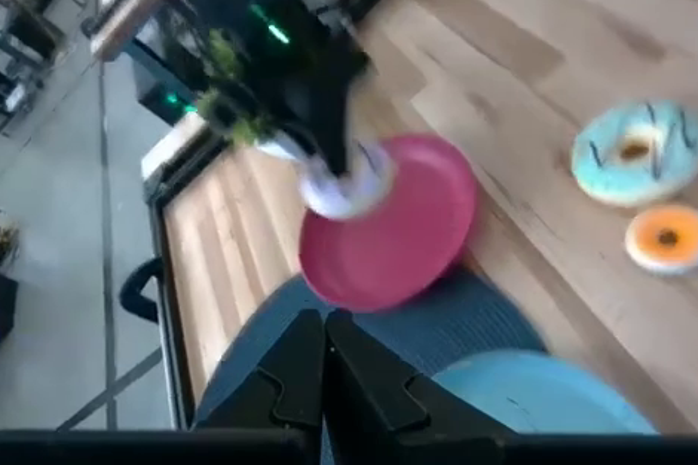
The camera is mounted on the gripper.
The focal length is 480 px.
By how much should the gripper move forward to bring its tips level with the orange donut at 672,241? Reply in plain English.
The approach depth from the fingertips to the orange donut at 672,241 is about 9 inches.

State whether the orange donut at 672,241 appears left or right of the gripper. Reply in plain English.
To bring the tool in line with the orange donut at 672,241, nudge it right.

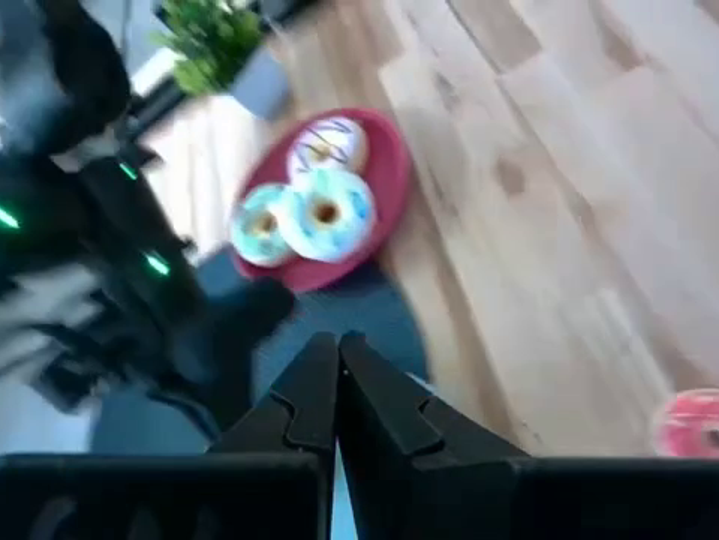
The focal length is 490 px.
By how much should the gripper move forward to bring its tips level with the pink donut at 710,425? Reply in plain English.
The approach depth from the fingertips to the pink donut at 710,425 is about 5 inches.

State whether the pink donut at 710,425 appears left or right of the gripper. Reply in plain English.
To bring the tool in line with the pink donut at 710,425, nudge it right.

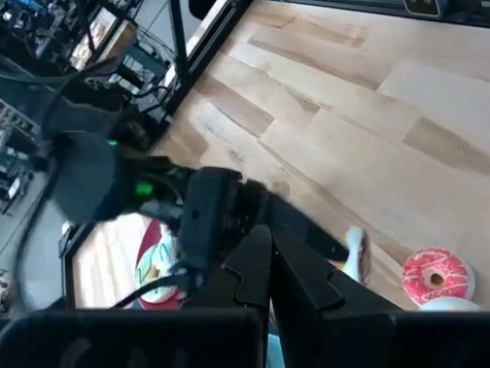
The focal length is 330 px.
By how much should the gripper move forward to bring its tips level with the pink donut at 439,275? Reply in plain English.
The approach depth from the fingertips to the pink donut at 439,275 is about 5 inches.

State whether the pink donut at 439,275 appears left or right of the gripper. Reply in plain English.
To bring the tool in line with the pink donut at 439,275, nudge it right.

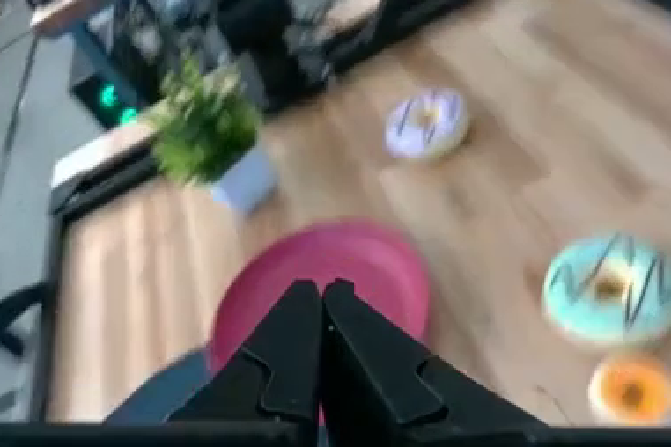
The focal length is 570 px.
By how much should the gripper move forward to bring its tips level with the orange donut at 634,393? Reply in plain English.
The approach depth from the fingertips to the orange donut at 634,393 is about 8 inches.

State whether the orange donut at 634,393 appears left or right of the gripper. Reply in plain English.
To bring the tool in line with the orange donut at 634,393, nudge it right.

